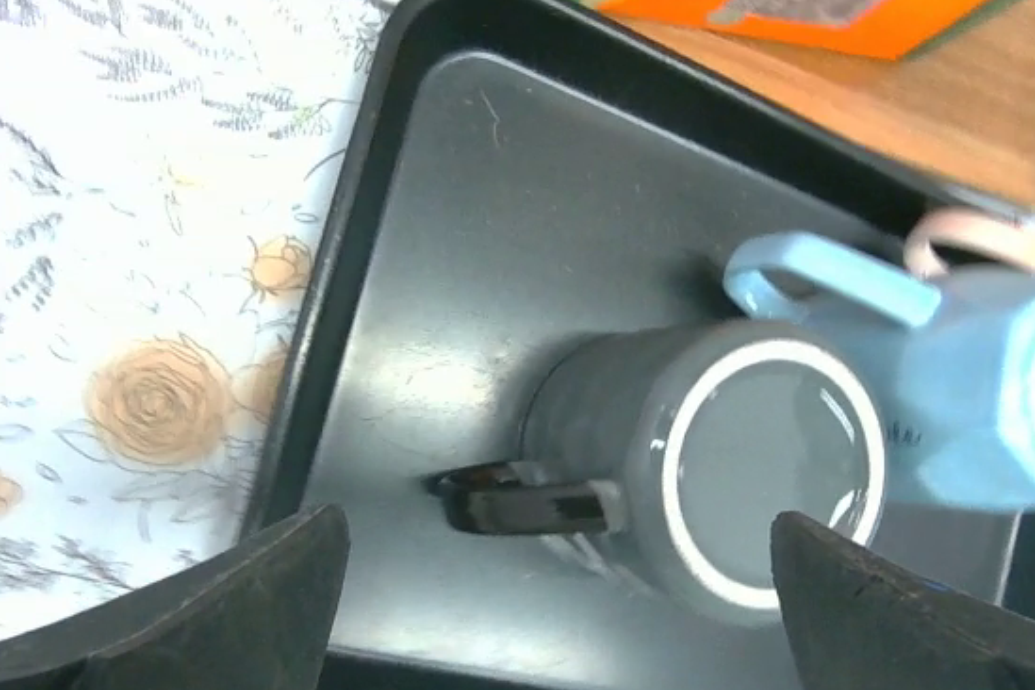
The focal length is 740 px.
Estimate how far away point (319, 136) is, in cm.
23.6
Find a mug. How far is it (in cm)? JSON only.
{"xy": [668, 440], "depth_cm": 18.4}
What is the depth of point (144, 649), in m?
0.08
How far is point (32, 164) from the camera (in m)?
0.21
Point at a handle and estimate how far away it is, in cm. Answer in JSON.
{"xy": [832, 266], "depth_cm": 22.6}
